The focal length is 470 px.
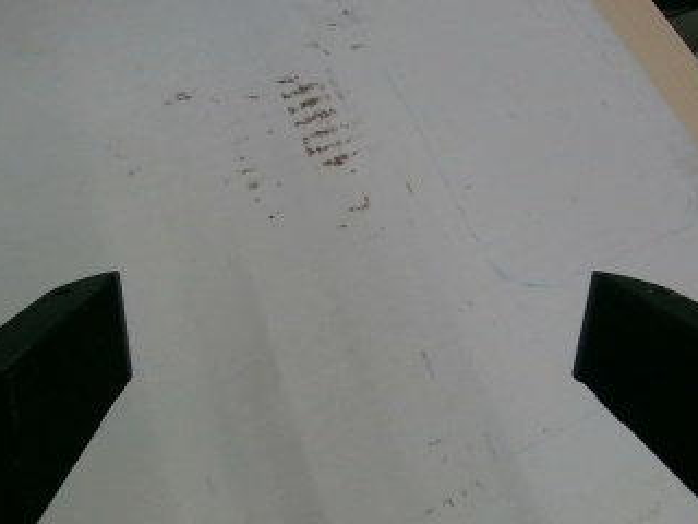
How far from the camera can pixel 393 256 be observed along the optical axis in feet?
0.90

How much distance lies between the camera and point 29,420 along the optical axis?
6.2 cm

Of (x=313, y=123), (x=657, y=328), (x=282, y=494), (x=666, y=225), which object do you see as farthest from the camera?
(x=666, y=225)

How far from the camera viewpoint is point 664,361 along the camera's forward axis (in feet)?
0.28

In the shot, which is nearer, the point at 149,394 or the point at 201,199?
the point at 149,394

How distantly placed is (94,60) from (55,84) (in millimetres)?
28

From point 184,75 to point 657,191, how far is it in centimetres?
32.1

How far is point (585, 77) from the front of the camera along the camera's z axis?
0.36m

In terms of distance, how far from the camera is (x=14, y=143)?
0.812 feet

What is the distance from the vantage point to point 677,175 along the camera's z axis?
0.34m

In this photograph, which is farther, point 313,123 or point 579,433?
point 313,123

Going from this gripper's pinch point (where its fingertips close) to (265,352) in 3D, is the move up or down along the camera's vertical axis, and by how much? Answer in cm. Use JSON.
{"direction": "down", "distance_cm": 3.8}

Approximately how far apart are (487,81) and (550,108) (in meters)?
0.05

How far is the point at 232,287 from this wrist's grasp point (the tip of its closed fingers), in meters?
0.15

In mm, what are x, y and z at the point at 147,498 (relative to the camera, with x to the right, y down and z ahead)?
(-91, 107, 205)

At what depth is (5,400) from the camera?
0.06m

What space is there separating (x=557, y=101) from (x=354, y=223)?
0.600ft

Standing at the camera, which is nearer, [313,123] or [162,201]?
[162,201]

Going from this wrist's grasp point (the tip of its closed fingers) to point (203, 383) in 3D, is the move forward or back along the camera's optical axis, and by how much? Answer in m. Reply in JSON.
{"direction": "forward", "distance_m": 0.115}

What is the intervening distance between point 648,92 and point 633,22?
2.87 inches

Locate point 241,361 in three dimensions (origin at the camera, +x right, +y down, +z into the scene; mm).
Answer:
(-55, 50, 236)

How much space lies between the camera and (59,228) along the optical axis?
0.779 feet

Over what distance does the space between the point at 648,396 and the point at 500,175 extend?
0.24m

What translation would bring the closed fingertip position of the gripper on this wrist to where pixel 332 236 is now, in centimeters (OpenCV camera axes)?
(-0.9, -2.3, 15.8)

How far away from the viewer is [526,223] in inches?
11.96

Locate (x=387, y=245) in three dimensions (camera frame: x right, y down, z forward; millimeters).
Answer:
(21, -9, 277)

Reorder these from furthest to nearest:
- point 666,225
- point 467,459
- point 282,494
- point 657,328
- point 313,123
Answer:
point 666,225 → point 313,123 → point 467,459 → point 282,494 → point 657,328
